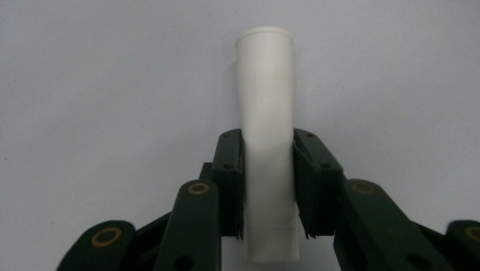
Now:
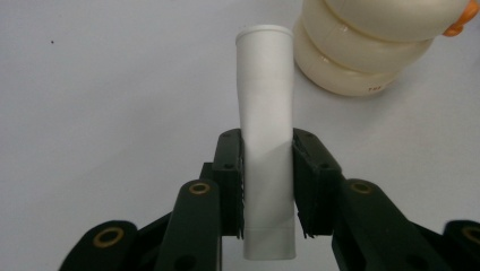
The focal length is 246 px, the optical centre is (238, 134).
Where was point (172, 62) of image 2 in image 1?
out of view
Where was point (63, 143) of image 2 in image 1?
[117, 77]
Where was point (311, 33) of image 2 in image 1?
out of view
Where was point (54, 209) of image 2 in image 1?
[126, 174]
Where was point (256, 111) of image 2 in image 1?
moved
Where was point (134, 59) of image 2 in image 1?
out of view
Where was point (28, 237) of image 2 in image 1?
[102, 212]
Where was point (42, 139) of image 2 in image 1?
[85, 72]
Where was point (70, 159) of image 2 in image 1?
[132, 101]
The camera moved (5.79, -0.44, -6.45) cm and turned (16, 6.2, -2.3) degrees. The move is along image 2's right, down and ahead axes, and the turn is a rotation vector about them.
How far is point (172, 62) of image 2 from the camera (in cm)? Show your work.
Same point in image 1: out of view, so can't triangulate
Depth by eye ≈ 22.0 cm
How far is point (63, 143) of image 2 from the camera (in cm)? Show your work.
Same point in image 1: (117, 77)
Lens distortion: small
Without the rotation = (117, 77) rotated by (-16, -6.2, 2.3) degrees = (87, 140)
Parallax in x = 87 - 63 = 24 px
Pixels from centre = 87 - 238 = -151 px
Depth = (focal length * move right - pixels from centre * move ahead) / parallax = (246 * 5.79 - (-151) * (-6.45)) / 24 = (1424.34 - 973.95) / 24 = 450.39 / 24 = 18.8 cm
